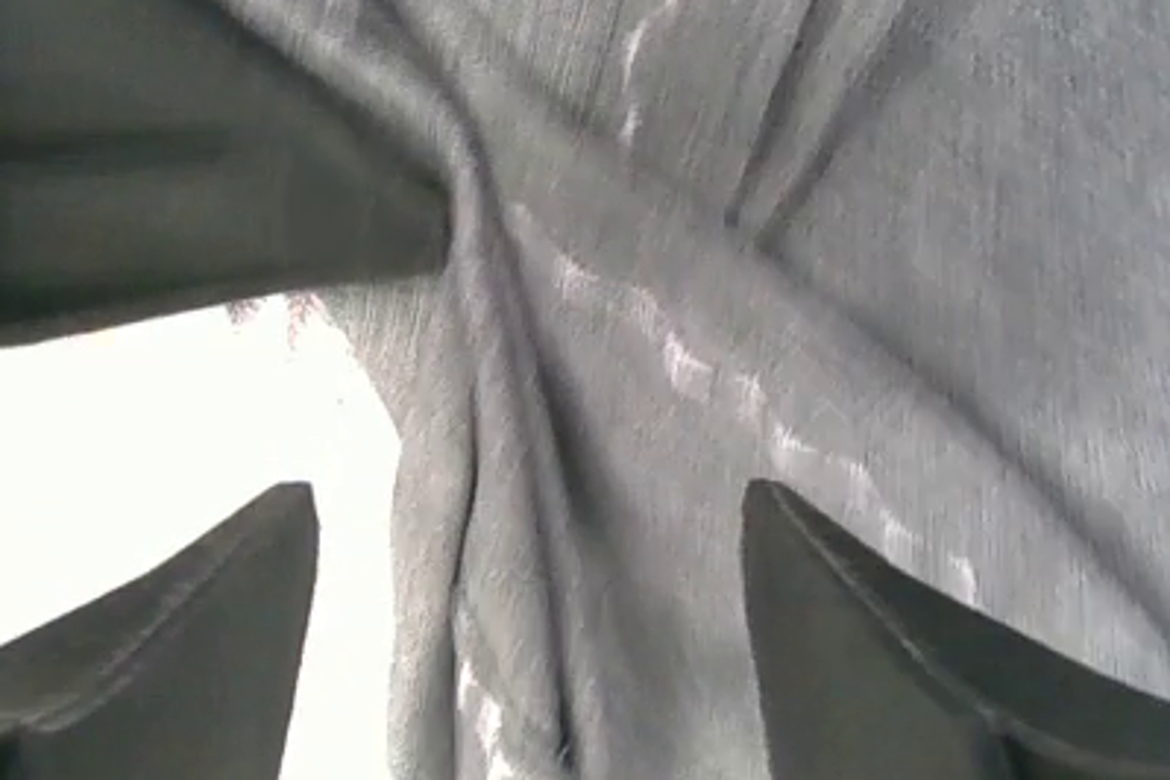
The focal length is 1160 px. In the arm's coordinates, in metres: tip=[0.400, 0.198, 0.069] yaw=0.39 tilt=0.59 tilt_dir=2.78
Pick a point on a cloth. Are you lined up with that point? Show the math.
Cloth: pixel (925, 54)
Going straight down, the gripper lands at: (649, 365)
Error right in the picture ≈ 0.034 m
Error up in the picture ≈ 0.051 m
Picture right, in the arm's axes = (cos(yaw), sin(yaw)) = (cos(0.39), sin(0.39)) = (0.925, 0.380)
Picture up, in the arm's axes = (-sin(yaw), cos(yaw)) = (-0.380, 0.925)
Move = error right * picture right + error up * picture up = 0.034 * (0.925, 0.380) + 0.051 * (-0.380, 0.925) = (0.012, 0.060) m
Goal = tip + move = (0.400, 0.198) + (0.012, 0.060) = (0.412, 0.258) m
Length of the move = sqrt(0.012^2 + 0.060^2) = 0.061 m
Lined up (within 0.02 m)? 0.061 >= 0.02, so no
